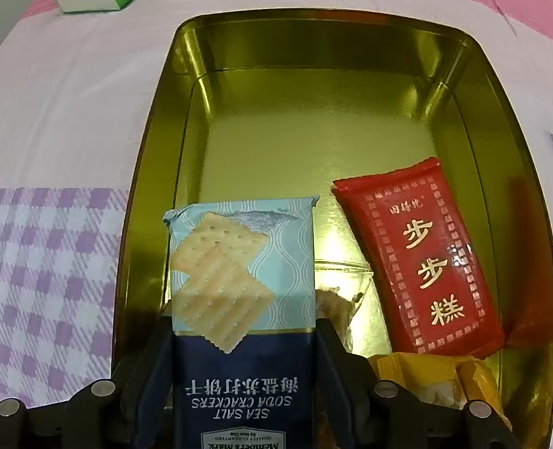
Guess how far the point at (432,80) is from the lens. 18.9 centimetres.
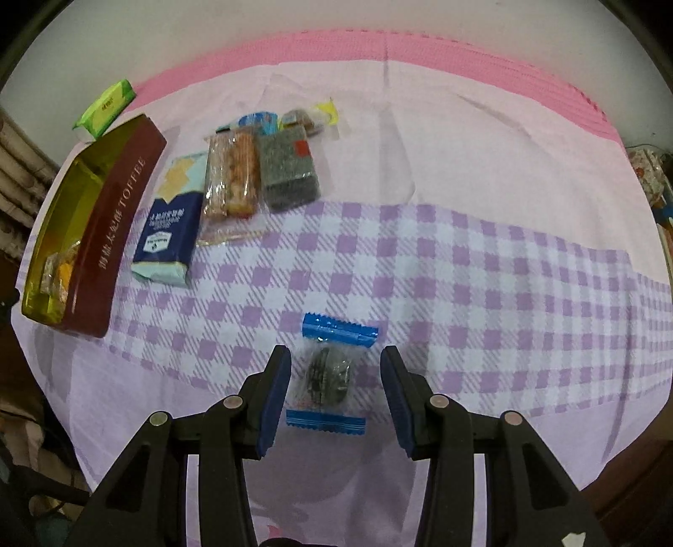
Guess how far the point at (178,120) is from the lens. 26.4 centimetres.
